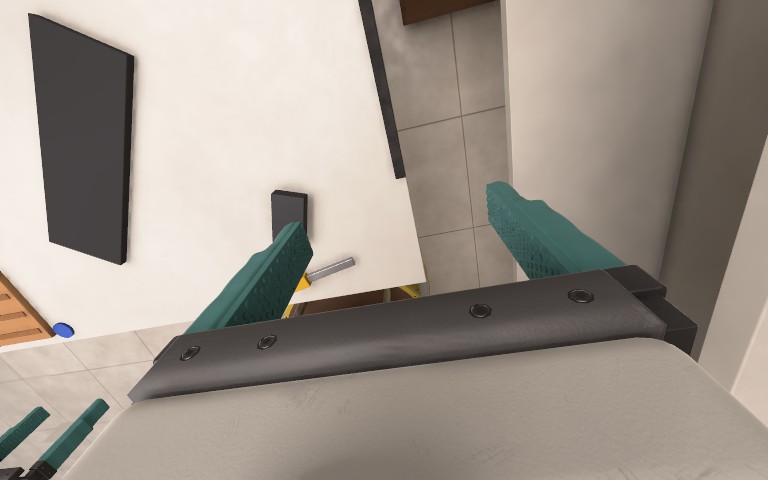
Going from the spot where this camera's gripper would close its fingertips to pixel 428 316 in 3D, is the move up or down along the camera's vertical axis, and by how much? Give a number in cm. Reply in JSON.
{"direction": "down", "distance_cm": 2.9}

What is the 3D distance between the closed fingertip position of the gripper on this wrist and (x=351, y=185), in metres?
0.43

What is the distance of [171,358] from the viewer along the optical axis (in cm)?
7.6

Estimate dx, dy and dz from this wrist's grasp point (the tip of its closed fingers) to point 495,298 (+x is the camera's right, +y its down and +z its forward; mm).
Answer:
(19, 25, -116)

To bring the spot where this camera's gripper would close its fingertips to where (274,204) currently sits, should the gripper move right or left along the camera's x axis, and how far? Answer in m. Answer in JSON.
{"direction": "left", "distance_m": 0.220}

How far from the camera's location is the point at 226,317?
0.11 m

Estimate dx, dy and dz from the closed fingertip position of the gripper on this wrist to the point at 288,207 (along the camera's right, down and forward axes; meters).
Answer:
(-0.193, -0.052, 0.413)

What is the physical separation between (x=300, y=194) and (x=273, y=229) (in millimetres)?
92

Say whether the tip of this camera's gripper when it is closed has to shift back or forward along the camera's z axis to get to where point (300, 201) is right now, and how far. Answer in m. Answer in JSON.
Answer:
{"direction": "forward", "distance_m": 0.406}

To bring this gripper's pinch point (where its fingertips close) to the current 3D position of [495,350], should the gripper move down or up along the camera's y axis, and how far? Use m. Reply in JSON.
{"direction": "down", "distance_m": 0.032}

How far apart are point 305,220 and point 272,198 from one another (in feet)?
0.25

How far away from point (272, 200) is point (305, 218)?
0.07 metres

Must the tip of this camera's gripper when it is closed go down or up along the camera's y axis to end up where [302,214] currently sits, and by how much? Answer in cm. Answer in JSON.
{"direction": "up", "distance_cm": 3.9}

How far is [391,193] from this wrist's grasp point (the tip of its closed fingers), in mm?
430

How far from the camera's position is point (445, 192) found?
1.36 m

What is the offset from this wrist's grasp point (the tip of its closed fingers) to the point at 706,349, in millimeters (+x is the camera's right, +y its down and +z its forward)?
(295, 114, 100)

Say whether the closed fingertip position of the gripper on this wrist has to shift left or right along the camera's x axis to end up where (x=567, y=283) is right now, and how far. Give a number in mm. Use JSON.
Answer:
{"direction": "right", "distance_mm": 35}

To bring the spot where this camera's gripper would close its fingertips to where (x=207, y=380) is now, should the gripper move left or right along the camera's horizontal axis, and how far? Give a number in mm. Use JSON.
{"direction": "left", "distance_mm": 45}

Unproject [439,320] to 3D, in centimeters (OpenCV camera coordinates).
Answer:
(1.2, 1.8, 6.7)

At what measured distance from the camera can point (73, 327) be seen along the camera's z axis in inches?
31.40
